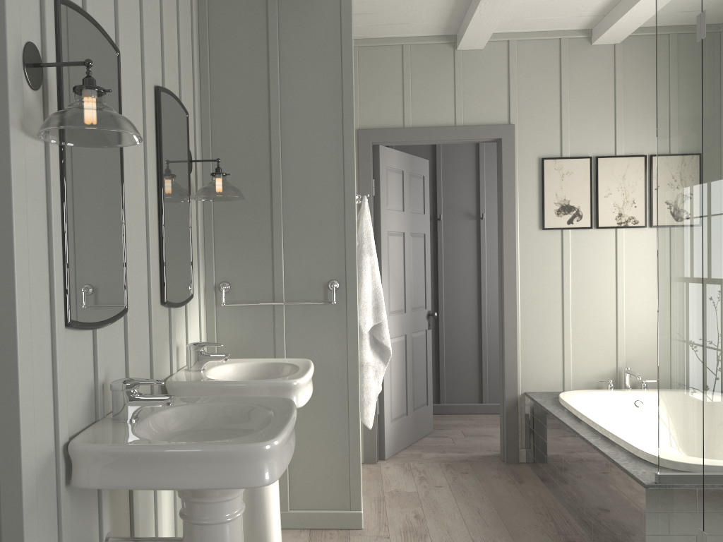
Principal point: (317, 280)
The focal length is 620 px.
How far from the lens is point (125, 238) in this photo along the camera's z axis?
1974mm

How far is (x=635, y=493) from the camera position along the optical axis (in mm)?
2469

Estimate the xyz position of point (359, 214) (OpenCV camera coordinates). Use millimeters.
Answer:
(219, -347, 3251)

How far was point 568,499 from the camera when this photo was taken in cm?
327

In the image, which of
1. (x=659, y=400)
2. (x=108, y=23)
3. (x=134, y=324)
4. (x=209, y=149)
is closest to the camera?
(x=108, y=23)

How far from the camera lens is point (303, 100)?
3073 mm

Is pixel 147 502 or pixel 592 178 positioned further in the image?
pixel 592 178

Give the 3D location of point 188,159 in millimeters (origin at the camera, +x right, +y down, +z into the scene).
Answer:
(-572, -540, 2771)

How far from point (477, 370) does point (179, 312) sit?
3422 mm

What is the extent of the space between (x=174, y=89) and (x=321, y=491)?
2.02 metres

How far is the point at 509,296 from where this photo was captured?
403cm

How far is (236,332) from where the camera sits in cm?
313

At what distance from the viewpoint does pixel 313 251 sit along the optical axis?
3.09m

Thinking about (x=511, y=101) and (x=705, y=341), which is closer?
(x=705, y=341)

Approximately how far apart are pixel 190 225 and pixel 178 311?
1.32 feet

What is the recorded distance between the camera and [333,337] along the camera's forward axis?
3.10 metres

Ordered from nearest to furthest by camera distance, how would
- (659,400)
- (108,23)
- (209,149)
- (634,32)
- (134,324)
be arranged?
1. (108,23)
2. (134,324)
3. (659,400)
4. (209,149)
5. (634,32)

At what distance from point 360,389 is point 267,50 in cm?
177

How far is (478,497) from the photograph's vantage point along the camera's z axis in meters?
3.50

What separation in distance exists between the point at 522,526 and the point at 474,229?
280 centimetres

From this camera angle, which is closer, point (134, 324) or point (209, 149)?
point (134, 324)

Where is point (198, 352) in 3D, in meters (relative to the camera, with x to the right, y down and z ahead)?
(-0.49, 0.30, 2.58)
